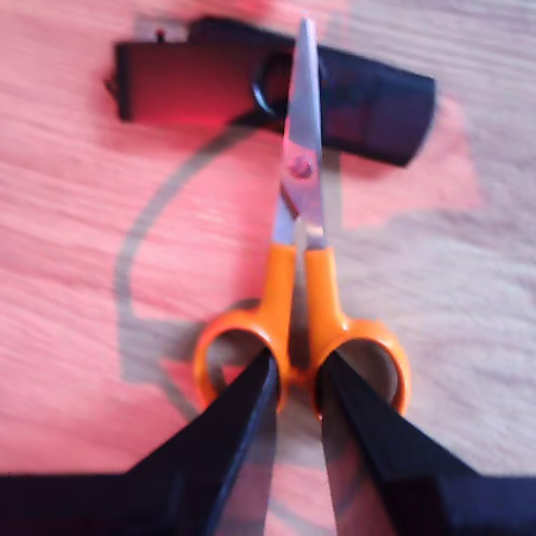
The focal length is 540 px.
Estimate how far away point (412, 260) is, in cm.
13.3
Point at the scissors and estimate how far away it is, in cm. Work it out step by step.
Pixel: (298, 203)
Endpoints: (302, 386), (309, 21)
Span in pixels = √((309 - 302)² + (386 - 21)²) = 365 px
Physical span ≈ 8.5 cm
Depth = focal length · physical span / span in pixels = 540 · 8.5 / 365 = 12.6 cm
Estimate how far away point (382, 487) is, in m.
0.075
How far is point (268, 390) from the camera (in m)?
0.108
